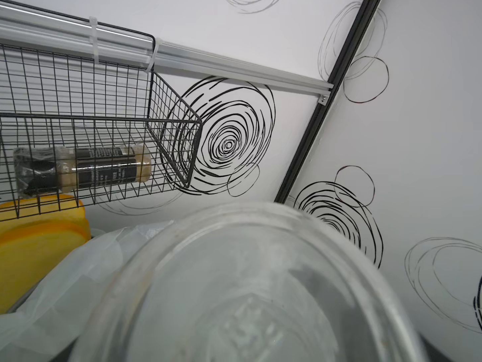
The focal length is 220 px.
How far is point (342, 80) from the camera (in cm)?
65.9
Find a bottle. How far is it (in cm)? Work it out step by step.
Position in the image: (55, 169)
Edges: (81, 148), (83, 188)
Size in the image = √((83 - 81)² + (188 - 148)²) = 40 px
Actual size ≈ 3.6 cm
Distance from the camera = focal length × actual size / size in the image = 220 × 3.6 / 40 = 19.8 cm
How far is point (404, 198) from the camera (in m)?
0.568
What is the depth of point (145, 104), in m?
0.345
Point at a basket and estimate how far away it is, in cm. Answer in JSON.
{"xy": [13, 97], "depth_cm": 25.8}
